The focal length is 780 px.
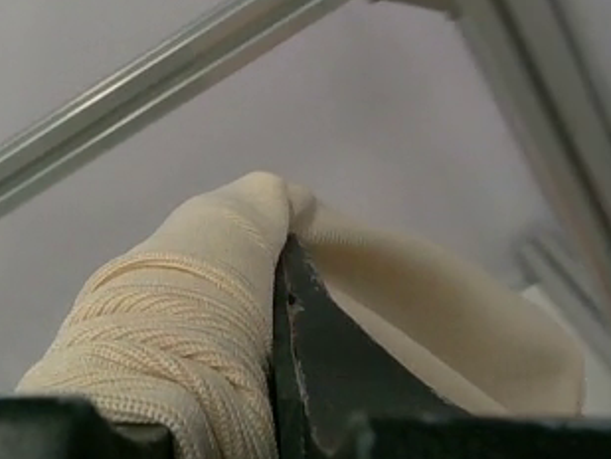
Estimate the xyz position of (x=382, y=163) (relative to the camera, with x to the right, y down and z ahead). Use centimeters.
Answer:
(8.1, -7.1, 81.7)

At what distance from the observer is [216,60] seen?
16.29 inches

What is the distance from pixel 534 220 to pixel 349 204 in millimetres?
218

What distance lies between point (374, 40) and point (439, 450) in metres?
0.746

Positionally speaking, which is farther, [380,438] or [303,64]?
[303,64]

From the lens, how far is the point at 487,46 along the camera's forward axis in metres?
0.429

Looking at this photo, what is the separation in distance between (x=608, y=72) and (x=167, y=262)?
71.6 centimetres

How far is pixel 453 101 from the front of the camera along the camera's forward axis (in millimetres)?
799

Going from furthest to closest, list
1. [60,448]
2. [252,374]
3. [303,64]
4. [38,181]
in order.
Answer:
[303,64]
[38,181]
[252,374]
[60,448]

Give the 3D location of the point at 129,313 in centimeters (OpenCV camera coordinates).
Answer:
(-2.2, 1.0, 9.6)

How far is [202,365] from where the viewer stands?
85 millimetres

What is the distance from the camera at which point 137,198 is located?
787mm

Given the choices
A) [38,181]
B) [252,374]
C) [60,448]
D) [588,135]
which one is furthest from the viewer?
[588,135]

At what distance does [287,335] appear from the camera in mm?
94

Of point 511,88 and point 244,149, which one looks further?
point 244,149

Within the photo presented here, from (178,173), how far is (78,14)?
0.186 m

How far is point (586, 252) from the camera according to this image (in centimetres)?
51.2

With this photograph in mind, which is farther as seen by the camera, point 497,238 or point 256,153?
point 497,238

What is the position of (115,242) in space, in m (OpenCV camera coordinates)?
(-0.198, 0.013, 0.807)

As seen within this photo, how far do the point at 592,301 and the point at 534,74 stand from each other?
0.392m

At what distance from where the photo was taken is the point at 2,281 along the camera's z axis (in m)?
0.805

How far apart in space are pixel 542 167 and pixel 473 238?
1.348 feet

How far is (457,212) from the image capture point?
33.97 inches
